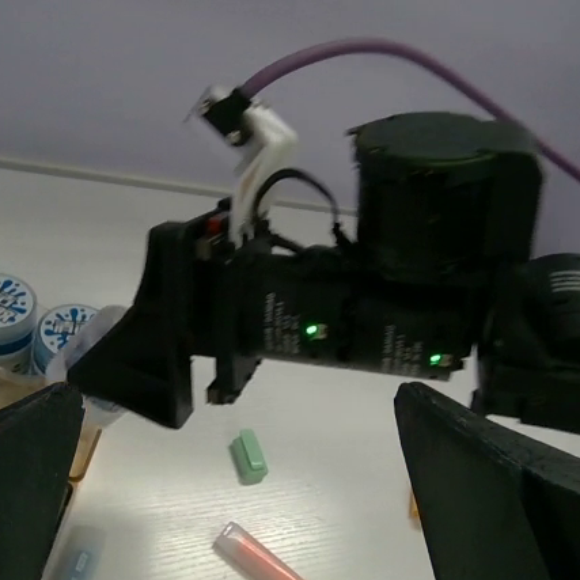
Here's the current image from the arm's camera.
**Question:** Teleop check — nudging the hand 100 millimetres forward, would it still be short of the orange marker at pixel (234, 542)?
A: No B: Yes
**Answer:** A

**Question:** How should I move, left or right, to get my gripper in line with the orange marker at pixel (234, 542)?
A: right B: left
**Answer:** B

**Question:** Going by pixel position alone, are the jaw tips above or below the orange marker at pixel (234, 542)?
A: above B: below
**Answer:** A

